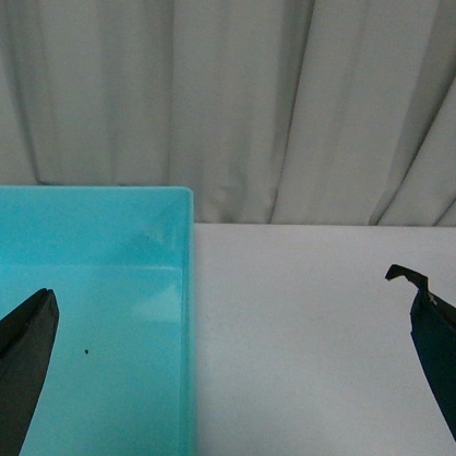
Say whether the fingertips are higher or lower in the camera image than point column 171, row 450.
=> Higher
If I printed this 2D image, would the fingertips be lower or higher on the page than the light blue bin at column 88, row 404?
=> Higher
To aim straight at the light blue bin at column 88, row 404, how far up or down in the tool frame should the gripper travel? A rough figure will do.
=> 10 inches down
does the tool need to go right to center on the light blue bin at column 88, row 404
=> No
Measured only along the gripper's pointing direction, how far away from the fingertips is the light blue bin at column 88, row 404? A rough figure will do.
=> Roughly 6 inches
